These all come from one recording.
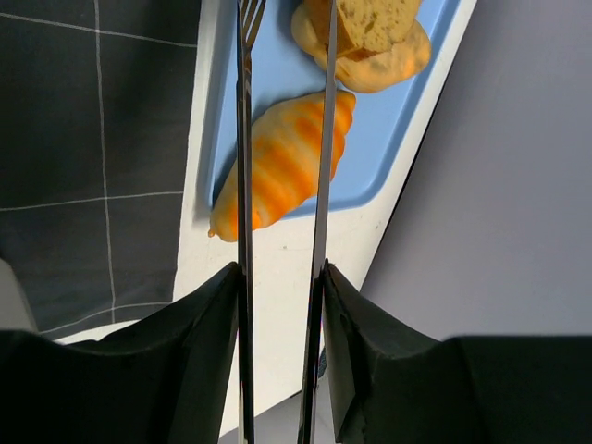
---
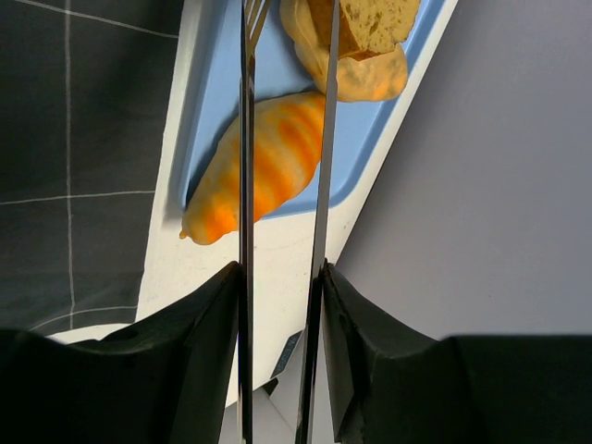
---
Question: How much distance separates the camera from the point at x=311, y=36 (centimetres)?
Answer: About 22.4 cm

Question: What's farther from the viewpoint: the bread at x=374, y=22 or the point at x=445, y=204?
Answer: The point at x=445, y=204

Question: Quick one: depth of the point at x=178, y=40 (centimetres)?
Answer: About 20.3 cm

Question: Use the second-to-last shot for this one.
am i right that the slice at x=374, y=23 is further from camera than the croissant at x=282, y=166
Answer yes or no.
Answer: No

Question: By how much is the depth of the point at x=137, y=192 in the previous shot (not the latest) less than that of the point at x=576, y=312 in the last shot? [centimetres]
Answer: 10.7 cm

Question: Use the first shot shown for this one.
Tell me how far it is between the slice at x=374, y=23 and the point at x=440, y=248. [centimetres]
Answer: About 32.5 cm

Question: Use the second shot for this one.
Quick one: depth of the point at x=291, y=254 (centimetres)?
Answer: About 42.9 cm

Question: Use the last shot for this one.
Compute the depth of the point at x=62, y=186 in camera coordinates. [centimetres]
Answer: About 20.3 cm

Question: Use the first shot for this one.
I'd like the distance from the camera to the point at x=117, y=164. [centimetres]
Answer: About 22.4 cm

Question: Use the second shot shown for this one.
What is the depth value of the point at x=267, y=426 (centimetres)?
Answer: About 62.1 cm

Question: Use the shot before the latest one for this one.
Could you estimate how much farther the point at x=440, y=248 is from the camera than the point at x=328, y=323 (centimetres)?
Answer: About 35.4 cm

